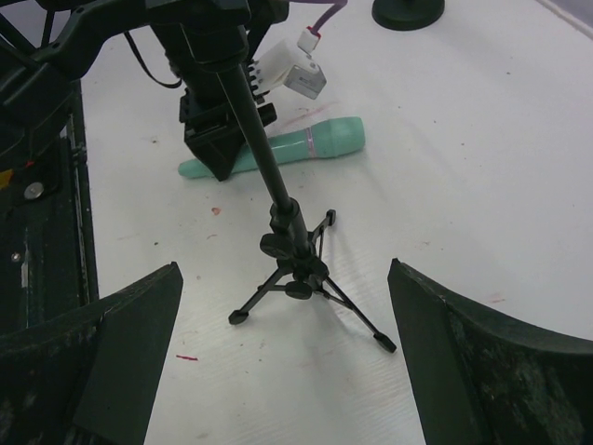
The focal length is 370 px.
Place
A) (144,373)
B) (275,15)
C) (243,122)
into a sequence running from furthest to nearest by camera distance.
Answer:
(275,15), (243,122), (144,373)

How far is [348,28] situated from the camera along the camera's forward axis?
1.905 feet

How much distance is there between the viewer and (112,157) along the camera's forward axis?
527mm

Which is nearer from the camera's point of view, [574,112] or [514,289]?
[514,289]

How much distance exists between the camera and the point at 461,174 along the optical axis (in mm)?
415

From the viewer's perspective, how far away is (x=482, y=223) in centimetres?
38.2

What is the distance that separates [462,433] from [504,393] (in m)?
0.025

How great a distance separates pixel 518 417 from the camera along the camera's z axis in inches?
2.51

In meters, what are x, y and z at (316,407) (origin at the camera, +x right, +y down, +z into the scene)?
(0.018, 0.166, 0.324)

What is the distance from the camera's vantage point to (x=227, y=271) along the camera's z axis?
406 millimetres

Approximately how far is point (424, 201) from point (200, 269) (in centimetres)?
26.2

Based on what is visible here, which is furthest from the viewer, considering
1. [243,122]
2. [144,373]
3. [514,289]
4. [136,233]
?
[136,233]

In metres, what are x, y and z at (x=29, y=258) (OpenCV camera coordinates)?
(-0.340, 0.046, 0.461)

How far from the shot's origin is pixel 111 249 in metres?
0.449

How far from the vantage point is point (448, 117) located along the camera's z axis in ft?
1.502

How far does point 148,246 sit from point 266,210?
0.490 feet

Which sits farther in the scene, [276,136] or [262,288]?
[276,136]

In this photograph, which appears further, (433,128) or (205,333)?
(433,128)

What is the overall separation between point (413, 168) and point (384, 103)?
112 mm

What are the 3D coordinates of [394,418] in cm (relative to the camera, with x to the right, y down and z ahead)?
(8.4, 16.8, 31.0)

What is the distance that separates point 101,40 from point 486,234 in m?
0.374

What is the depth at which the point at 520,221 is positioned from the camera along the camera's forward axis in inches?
14.80

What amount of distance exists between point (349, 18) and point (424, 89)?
20.6 cm
